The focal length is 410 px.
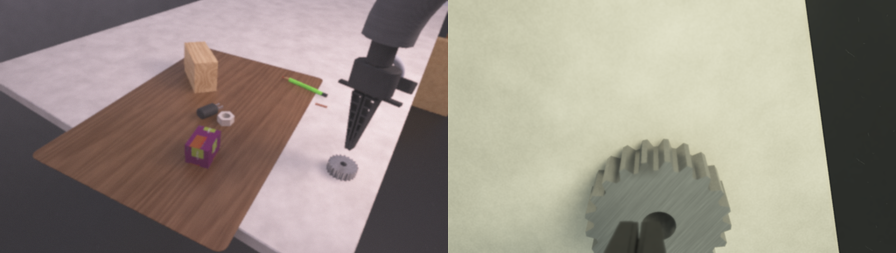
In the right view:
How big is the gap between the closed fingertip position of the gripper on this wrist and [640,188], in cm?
2.8

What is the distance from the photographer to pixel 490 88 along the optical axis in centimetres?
15.1

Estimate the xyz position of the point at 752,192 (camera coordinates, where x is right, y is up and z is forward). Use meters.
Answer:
(0.034, -0.028, 0.173)

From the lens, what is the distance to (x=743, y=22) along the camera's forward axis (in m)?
0.145

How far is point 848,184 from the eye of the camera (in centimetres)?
91.3

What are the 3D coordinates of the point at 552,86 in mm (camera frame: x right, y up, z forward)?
(-44, 15, 151)

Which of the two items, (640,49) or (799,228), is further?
(799,228)

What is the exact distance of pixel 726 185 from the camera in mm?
171

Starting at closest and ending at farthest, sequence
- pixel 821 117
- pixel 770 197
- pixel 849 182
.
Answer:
pixel 770 197
pixel 821 117
pixel 849 182

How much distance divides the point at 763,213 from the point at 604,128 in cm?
7.7

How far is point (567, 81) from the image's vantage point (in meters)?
0.151

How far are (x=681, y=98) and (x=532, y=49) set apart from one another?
0.056 m

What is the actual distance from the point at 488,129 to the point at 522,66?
2.9cm

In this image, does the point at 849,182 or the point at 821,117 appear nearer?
the point at 821,117

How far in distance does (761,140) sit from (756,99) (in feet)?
0.057

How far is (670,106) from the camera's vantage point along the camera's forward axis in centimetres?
15.6

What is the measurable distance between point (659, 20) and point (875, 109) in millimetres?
817

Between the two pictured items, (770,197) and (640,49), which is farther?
(770,197)

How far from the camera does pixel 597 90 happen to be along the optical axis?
15.3cm

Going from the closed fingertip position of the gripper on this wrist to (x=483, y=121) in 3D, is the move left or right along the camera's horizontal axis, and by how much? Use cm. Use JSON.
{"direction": "left", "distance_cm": 6.1}

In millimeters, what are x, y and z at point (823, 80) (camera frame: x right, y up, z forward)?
(297, 90, 815)

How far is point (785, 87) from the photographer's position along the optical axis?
155 mm

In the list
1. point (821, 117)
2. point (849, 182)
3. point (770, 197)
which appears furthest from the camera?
point (849, 182)

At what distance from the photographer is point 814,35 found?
779mm

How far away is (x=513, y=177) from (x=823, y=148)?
0.125 meters

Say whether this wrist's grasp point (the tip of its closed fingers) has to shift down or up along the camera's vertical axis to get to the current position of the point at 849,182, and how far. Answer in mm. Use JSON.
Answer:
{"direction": "down", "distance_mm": 88}

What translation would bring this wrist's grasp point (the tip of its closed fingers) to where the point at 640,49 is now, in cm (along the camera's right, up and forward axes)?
(-0.2, 6.3, 2.4)
